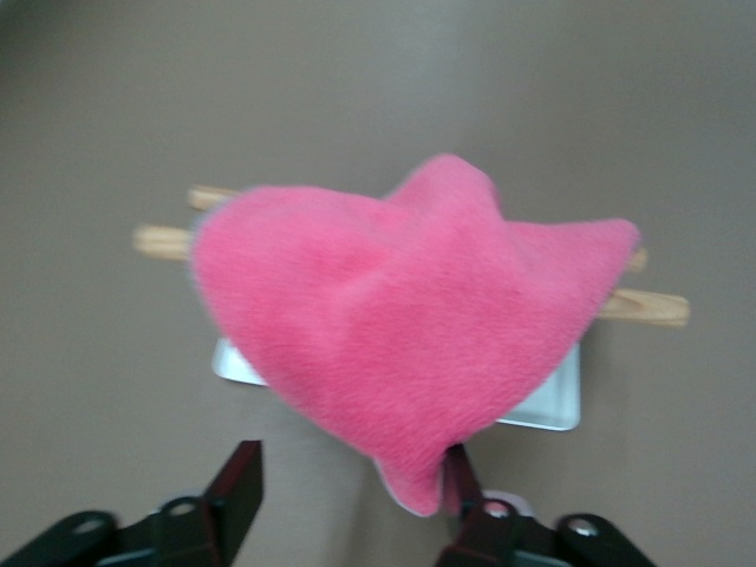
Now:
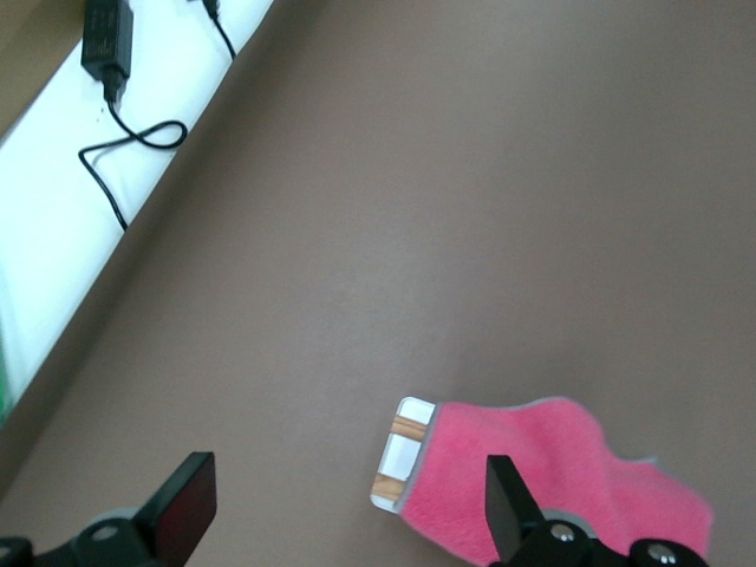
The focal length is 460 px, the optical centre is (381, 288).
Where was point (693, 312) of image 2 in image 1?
[589, 111]
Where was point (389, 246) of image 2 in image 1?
[229, 91]
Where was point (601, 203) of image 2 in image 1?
[469, 26]
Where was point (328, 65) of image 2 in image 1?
out of view
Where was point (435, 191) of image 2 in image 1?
[281, 36]
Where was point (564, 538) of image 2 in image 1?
on the gripper
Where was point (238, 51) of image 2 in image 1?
out of view
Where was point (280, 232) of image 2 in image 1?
[95, 93]
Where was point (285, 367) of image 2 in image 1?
[97, 232]
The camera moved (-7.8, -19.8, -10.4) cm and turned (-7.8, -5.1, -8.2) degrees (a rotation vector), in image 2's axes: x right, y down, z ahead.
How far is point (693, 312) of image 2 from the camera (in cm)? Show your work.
Same point in image 1: (589, 111)
Lens distortion: small
Without the rotation = (589, 111) rotated by (7.8, 5.1, 8.2) degrees = (687, 63)
Shift in y = 63 − 312 = -249 px
Pixels from centre = 63 − 288 = -225 px
Depth = (focal length × move down − pixels from centre × move ahead) / shift = (460 × (-19.8) − (-225) × (-10.4)) / (-249) = (-9108 − 2340) / (-249) = -11448 / (-249) = 46.0 cm
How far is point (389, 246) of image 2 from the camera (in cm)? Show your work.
Same point in image 1: (229, 91)
Lens distortion: small
Without the rotation = (229, 91) rotated by (7.8, 5.1, 8.2) degrees = (299, -1)
Shift in y = -1 − 246 = -247 px
Pixels from centre = -1 − 288 = -289 px
Depth = (focal length × move down − pixels from centre × move ahead) / shift = (460 × (-19.8) − (-289) × (-10.4)) / (-247) = (-9108 − 3005.6) / (-247) = -12113.6 / (-247) = 49.0 cm
